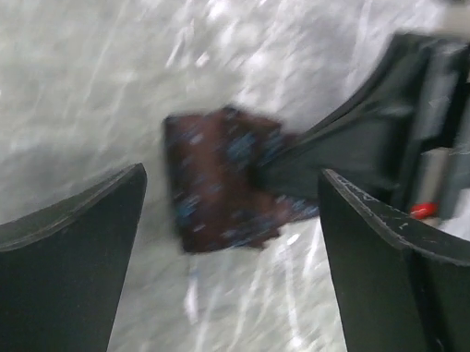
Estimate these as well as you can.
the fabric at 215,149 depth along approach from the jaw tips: 3.4 centimeters
